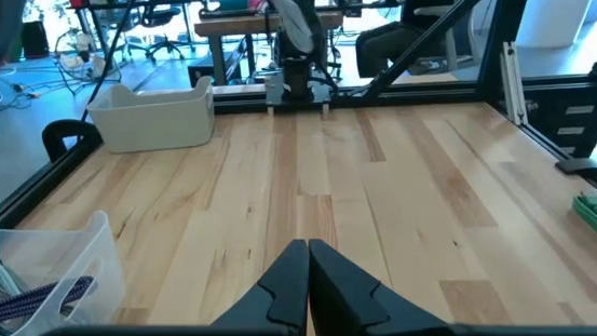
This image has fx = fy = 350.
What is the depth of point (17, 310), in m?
0.289
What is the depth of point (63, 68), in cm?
368.2
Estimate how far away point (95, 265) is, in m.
0.305
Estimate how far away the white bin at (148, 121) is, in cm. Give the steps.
Real span: about 19.1 cm
Opposite edges: (94, 121), (212, 110)
Span in the image = sqrt((212 - 94)^2 + (121 - 110)^2) = 119 px
Distance from the camera = focal length * real span / span in the image = 350 * 19.1 / 119 = 56.2 cm
